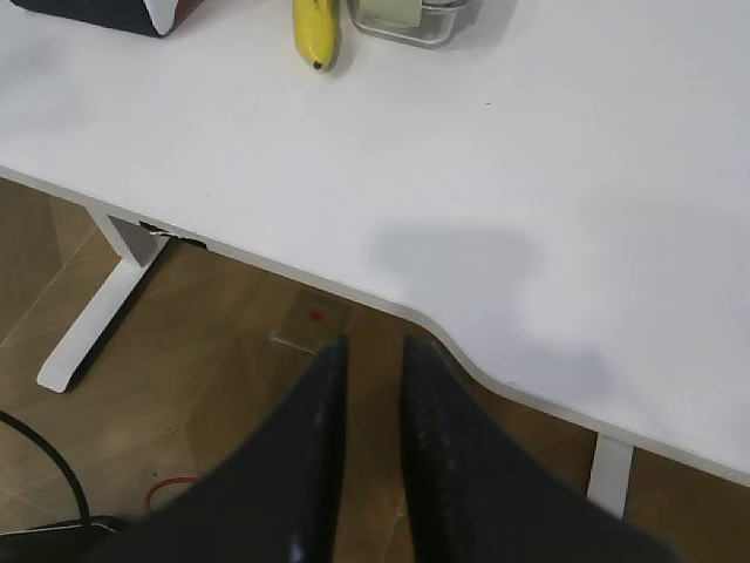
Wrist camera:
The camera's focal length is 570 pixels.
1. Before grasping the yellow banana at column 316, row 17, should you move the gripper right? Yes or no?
No
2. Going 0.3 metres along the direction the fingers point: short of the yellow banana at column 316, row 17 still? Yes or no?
Yes
